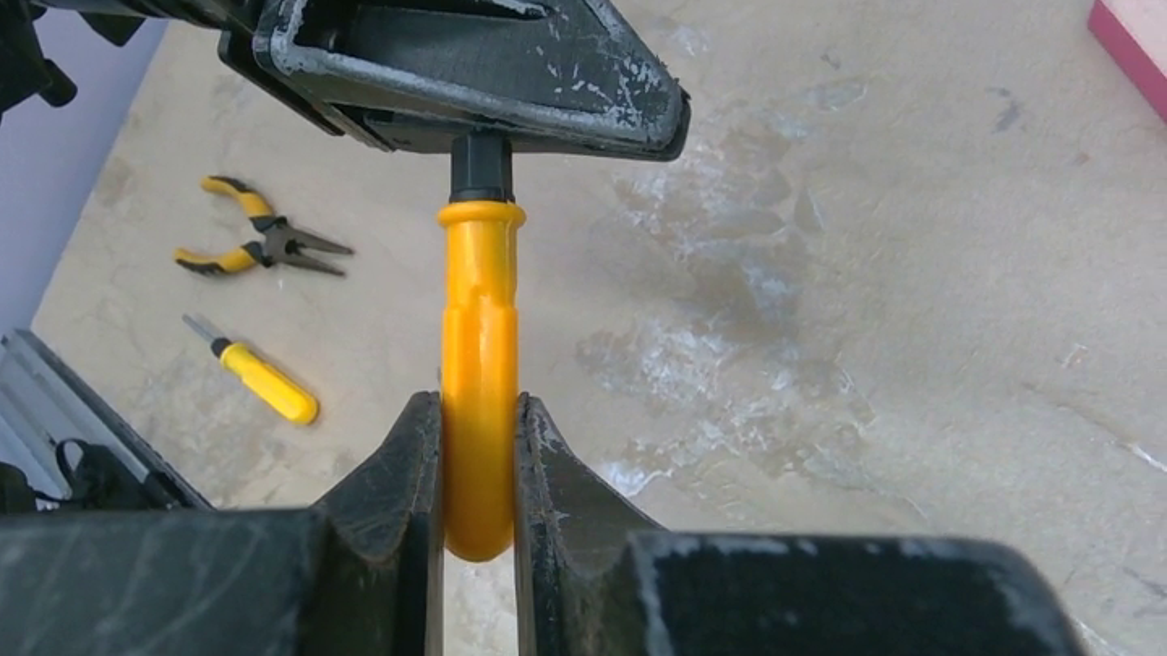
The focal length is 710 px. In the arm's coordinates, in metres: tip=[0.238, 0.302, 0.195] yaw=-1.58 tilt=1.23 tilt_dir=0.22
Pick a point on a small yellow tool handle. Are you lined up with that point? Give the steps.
Small yellow tool handle: pixel (482, 224)
Where the gripper would land, going straight down: (714, 478)
Offset right in the picture ~ 0.012 m (measured in the arm's xy plane; from this camera angle, the point appears left of the landing spot)
Offset up in the picture ~ 0.034 m
Picture right, in the arm's axes = (cos(yaw), sin(yaw)) = (cos(-1.58), sin(-1.58)) = (-0.009, -1.000)
Picture up, in the arm's axes = (-sin(yaw), cos(yaw)) = (1.000, -0.009)
Move = offset right * picture right + offset up * picture up = 0.012 * (-0.009, -1.000) + 0.034 * (1.000, -0.009) = (0.034, -0.012) m
Goal = tip + move = (0.238, 0.302) + (0.034, -0.012) = (0.272, 0.290) m
Length of the move = sqrt(0.034**2 + (-0.012)**2) = 0.036 m
Lined up (within 0.02 m)? 0.036 >= 0.02, so no
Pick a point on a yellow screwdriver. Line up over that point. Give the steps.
Yellow screwdriver: pixel (271, 386)
Where the gripper would land, going straight down: (714, 478)
Offset right in the picture ~ -0.245 m
Offset up in the picture ~ 0.062 m
Picture right, in the arm's axes = (cos(yaw), sin(yaw)) = (cos(-1.58), sin(-1.58)) = (-0.009, -1.000)
Picture up, in the arm's axes = (-sin(yaw), cos(yaw)) = (1.000, -0.009)
Move = offset right * picture right + offset up * picture up = -0.245 * (-0.009, -1.000) + 0.062 * (1.000, -0.009) = (0.064, 0.244) m
Goal = tip + move = (0.238, 0.302) + (0.064, 0.244) = (0.302, 0.546) m
Length of the move = sqrt(0.064**2 + 0.244**2) = 0.252 m
Already lined up (within 0.02 m)? 0.252 >= 0.02, so no
